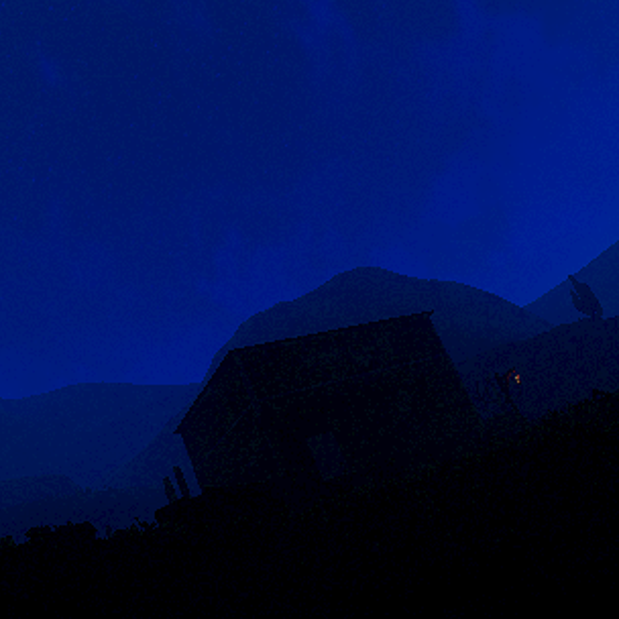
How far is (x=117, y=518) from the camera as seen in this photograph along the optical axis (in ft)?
163

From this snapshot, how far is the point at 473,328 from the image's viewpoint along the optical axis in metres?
60.2

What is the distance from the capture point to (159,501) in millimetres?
53837

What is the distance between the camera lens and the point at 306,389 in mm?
25245

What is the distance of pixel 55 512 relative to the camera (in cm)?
4934

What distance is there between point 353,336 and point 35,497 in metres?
48.4

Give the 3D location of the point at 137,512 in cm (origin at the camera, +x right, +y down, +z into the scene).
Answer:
(-1386, 1633, 5111)

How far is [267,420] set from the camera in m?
23.3

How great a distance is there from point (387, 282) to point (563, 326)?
34.0 meters

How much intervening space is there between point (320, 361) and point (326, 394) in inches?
56.8

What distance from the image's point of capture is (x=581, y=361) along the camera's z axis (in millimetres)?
42696

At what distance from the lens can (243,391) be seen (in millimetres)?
24558

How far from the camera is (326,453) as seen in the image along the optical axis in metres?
33.4

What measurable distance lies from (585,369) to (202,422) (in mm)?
26328

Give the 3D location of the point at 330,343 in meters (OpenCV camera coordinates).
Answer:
(0.88, 1.42, 27.00)

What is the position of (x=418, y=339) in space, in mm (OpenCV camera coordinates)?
(4863, 1349, 29238)

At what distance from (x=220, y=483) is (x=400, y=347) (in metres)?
9.79
